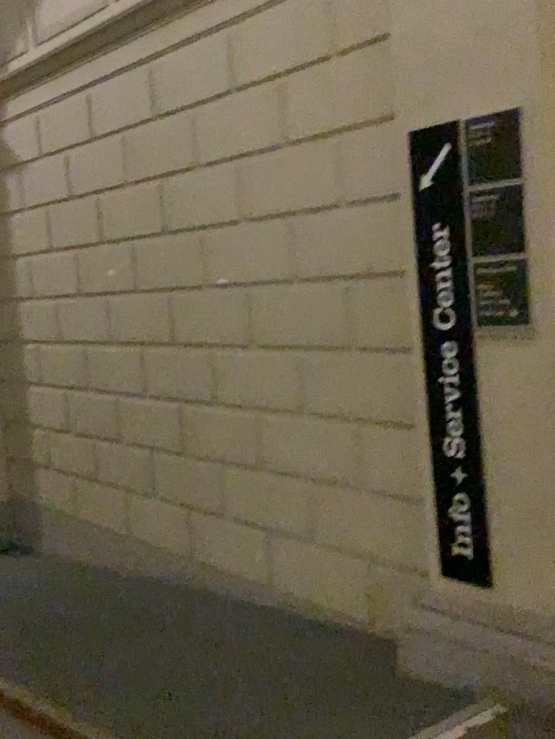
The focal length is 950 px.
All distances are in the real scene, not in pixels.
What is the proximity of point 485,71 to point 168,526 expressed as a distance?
2.97m

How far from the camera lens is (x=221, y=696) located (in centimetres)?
334

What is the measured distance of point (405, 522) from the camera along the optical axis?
3.60m

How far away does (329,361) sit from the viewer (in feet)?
12.5

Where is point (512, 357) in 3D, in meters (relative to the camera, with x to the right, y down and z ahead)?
(0.71, -0.04, 2.92)

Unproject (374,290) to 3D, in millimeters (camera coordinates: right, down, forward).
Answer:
(361, -299, 3582)

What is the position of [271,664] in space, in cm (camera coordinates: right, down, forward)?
(-3, 111, 361)

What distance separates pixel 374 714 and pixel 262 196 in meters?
2.10

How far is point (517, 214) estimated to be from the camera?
2836 mm

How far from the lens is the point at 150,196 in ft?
15.4

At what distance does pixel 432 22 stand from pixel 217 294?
5.72 ft

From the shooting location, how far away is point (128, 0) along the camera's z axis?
4.67 meters

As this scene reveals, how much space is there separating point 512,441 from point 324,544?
1236 mm

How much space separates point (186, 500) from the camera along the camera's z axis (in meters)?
4.79

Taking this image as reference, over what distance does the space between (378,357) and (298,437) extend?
606 millimetres

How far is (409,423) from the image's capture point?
355cm

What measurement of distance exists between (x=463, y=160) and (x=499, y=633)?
4.86 feet

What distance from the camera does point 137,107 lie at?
4714 millimetres
